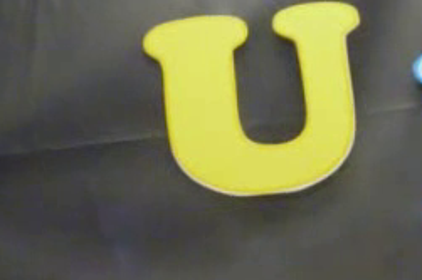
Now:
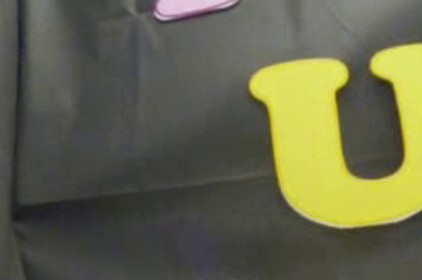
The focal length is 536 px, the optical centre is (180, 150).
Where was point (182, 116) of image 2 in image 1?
[77, 75]
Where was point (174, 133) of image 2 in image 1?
[66, 94]
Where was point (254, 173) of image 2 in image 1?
[146, 135]
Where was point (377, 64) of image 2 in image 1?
[280, 22]
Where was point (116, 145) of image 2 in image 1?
[10, 106]
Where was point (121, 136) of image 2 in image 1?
[16, 97]
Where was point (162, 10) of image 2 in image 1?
out of view
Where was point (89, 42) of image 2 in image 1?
out of view
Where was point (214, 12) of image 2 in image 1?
out of view
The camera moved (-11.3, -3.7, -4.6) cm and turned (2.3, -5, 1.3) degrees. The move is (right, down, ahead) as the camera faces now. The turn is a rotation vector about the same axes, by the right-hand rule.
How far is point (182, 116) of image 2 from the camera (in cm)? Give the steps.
Match in image 1: (77, 75)
Lens distortion: too large to triangulate
Estimated depth ≈ 103.3 cm
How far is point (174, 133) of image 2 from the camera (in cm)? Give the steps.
Match in image 1: (66, 94)
Lens distortion: too large to triangulate
Estimated depth ≈ 103.3 cm
